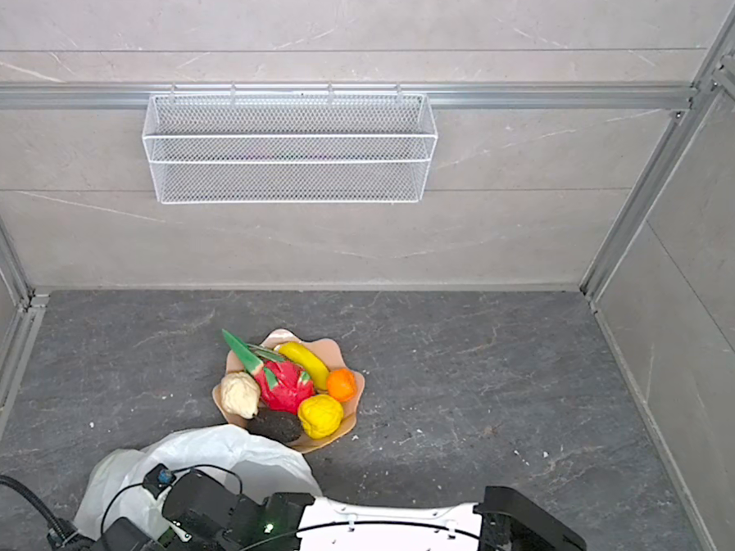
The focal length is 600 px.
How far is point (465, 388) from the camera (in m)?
1.076
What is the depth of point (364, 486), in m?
0.954
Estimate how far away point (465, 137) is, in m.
0.999
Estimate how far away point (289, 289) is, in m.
1.232
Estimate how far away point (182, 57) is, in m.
0.896
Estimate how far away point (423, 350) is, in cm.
113.6
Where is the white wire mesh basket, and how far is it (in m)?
(365, 155), 0.897 m
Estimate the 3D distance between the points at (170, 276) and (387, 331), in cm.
46.2
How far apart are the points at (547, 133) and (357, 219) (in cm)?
34.9
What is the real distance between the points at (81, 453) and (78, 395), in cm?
12.5
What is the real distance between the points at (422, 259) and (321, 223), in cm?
22.7
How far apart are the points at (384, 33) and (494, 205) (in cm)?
39.8
